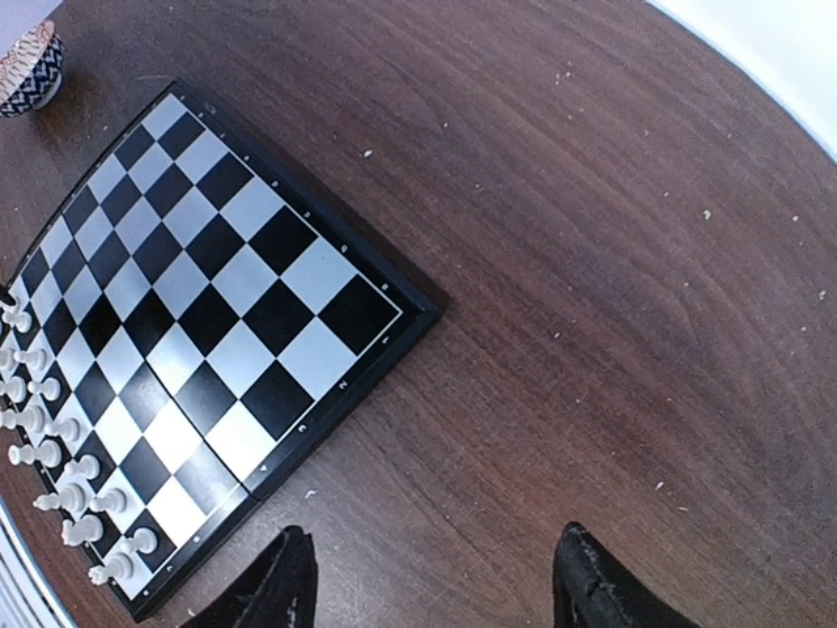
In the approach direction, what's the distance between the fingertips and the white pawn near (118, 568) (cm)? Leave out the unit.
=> 5.4
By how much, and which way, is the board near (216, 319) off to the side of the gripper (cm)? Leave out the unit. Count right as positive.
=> -12.0
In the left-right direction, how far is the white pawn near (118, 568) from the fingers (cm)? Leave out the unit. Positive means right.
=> -19.2
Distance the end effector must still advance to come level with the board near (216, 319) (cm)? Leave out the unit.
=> 14.8
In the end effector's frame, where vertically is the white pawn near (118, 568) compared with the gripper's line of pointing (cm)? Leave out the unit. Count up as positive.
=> -13.9
